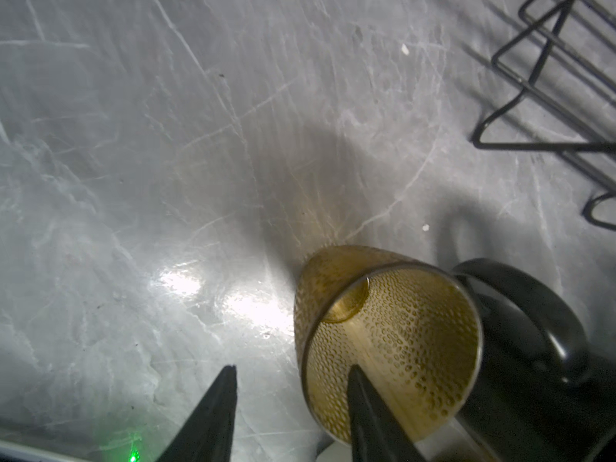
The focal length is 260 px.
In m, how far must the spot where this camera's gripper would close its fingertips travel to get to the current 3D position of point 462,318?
0.07

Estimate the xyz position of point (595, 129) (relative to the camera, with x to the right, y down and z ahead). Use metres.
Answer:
(0.199, -0.066, 0.192)

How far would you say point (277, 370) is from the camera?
0.18m

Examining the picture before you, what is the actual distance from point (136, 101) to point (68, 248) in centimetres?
8.7

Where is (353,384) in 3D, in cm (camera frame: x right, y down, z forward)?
(1.5, 4.9, 8.8)

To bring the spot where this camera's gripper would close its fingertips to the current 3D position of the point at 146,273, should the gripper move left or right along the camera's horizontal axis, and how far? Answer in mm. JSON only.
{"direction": "left", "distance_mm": 92}

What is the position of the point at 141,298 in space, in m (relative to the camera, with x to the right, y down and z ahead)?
(-0.102, 0.039, 0.152)

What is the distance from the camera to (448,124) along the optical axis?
17.2 cm

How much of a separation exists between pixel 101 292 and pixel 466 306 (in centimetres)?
19.0

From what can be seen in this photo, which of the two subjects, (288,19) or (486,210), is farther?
(486,210)

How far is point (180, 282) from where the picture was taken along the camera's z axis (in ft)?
0.51

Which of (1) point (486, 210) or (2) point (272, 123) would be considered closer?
(2) point (272, 123)

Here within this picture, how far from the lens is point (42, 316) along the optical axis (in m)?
0.14

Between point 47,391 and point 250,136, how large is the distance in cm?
19.3

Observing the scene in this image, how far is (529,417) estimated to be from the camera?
0.12 m

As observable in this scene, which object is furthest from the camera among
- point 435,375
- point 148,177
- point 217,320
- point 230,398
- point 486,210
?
point 486,210

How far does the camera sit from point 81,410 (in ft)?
0.51

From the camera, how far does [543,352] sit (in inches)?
4.93

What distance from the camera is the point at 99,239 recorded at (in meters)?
0.14

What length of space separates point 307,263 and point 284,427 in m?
0.12

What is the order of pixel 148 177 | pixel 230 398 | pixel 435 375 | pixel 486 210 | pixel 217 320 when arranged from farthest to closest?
pixel 486 210 → pixel 217 320 → pixel 148 177 → pixel 435 375 → pixel 230 398

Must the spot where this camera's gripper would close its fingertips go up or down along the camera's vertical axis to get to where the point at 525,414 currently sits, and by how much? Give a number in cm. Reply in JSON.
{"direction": "down", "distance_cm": 2.6}

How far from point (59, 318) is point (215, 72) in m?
0.16

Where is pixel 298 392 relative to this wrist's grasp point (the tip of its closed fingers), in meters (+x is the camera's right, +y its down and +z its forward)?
(-0.001, 0.056, 0.089)

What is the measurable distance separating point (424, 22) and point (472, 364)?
17.3 centimetres

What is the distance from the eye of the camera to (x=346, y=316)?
0.17 meters
